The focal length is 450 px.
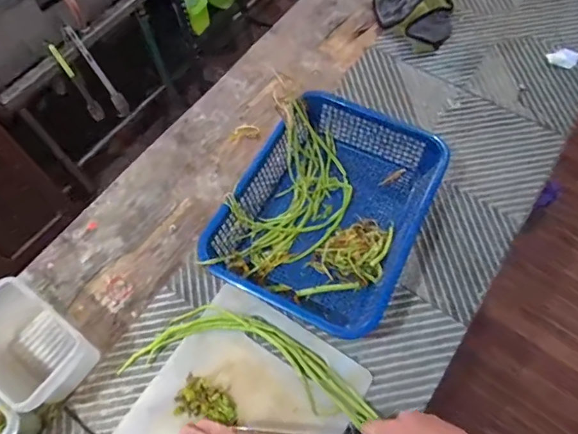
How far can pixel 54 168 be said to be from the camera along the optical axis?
1474 millimetres

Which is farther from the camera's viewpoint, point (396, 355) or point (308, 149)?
point (308, 149)

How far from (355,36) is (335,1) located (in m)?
0.12

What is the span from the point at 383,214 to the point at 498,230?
0.18 metres

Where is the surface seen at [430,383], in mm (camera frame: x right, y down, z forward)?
(192, 226, 610)

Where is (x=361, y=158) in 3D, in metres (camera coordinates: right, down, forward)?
(0.121, -0.097, 0.754)

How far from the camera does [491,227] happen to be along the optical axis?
0.71 m

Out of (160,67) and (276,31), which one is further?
(160,67)

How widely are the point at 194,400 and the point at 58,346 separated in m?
0.22

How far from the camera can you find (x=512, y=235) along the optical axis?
699 millimetres

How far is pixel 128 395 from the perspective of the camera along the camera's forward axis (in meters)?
0.61

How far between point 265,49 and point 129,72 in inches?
31.55

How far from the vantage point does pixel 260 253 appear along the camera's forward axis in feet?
2.23

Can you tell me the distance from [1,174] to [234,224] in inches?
40.57

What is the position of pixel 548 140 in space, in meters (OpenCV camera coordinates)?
(0.458, -0.135, 0.788)

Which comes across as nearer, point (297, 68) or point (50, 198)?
point (297, 68)

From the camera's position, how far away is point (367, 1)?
91.2 cm

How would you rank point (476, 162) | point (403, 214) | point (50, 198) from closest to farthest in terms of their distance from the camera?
1. point (403, 214)
2. point (476, 162)
3. point (50, 198)

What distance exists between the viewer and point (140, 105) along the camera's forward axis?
5.180ft

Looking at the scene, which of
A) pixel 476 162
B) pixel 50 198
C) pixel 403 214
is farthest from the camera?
pixel 50 198

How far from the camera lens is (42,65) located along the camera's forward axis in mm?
1241

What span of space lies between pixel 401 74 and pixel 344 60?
110 millimetres

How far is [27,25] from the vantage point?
1.18 metres
